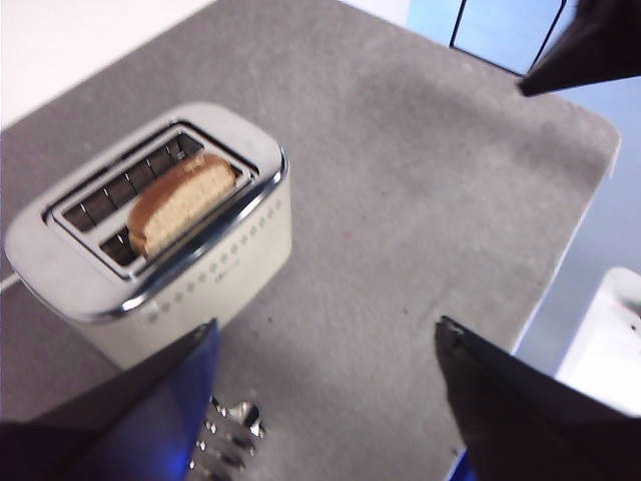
How wide is the slice seen at x=181, y=200, so I know how far to open the claw, in centimetres?
4.8
How long is the slice seen at x=181, y=200 at its longest point, in centimetres?
11.5
Let me know the depth of the slice seen at x=181, y=200. Report lengths in centimetres.
39.8
